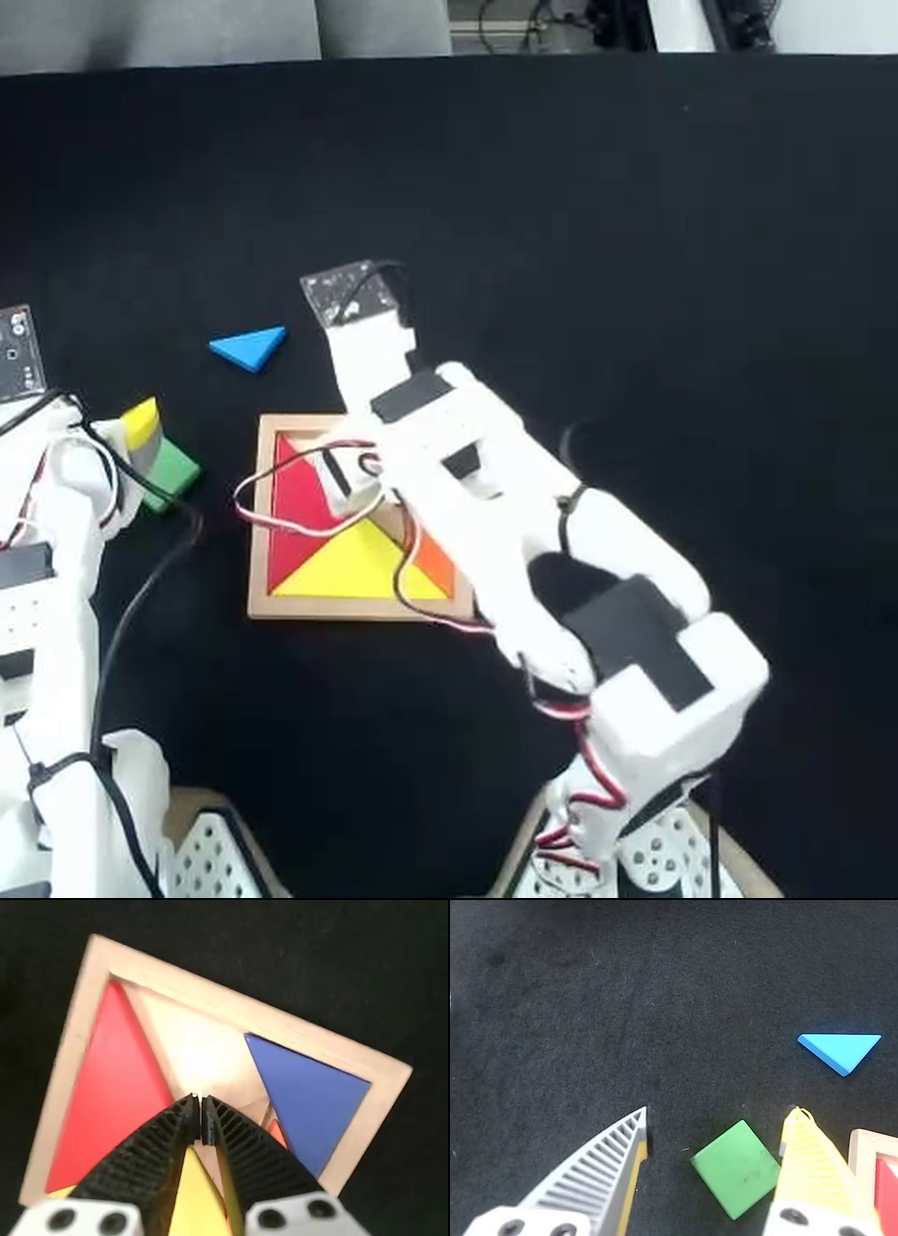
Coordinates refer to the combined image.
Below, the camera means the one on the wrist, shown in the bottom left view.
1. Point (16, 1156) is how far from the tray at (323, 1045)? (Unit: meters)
roughly 0.136 meters
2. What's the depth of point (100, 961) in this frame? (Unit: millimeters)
roughly 111 millimeters
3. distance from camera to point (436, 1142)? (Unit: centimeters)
roughly 12.6 centimeters
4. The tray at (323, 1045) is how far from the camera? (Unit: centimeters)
roughly 11.4 centimeters
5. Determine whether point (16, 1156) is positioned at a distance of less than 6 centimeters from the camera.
no
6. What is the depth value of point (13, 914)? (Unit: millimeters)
roughly 115 millimeters
